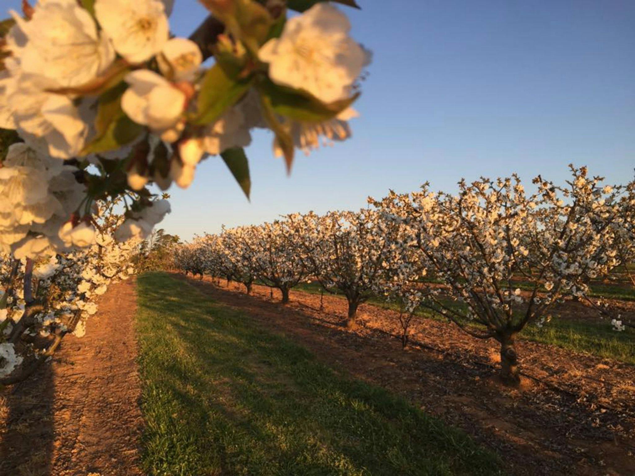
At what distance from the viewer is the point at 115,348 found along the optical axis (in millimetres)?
11047

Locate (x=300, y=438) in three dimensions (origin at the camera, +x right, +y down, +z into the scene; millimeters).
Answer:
(-253, 2946, 5648)

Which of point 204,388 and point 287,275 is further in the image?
point 287,275

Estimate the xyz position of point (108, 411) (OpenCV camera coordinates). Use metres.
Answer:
(-3.75, 3.12, 6.88)

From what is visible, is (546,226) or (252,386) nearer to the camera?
(252,386)

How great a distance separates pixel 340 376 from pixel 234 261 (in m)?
16.4

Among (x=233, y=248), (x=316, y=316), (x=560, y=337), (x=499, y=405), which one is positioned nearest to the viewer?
(x=499, y=405)

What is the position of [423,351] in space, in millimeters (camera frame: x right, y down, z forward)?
(2723, 2922, 9867)

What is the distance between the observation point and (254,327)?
13133 mm

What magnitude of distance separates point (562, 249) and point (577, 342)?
17.2 ft

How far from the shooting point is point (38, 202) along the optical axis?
2.77 ft

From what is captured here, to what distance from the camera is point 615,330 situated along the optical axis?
1192 cm

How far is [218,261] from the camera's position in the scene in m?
29.7

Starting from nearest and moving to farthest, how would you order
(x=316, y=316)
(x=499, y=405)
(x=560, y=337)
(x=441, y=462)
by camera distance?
(x=441, y=462)
(x=499, y=405)
(x=560, y=337)
(x=316, y=316)

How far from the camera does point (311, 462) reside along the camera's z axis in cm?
506

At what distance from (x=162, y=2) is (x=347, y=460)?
566 cm

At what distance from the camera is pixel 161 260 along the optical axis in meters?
61.1

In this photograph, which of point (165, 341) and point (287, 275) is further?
point (287, 275)

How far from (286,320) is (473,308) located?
26.6 ft

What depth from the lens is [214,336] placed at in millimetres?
11844

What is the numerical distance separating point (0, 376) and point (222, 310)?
1325 cm

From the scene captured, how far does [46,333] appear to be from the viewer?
6.96 meters

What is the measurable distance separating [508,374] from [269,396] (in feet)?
15.0
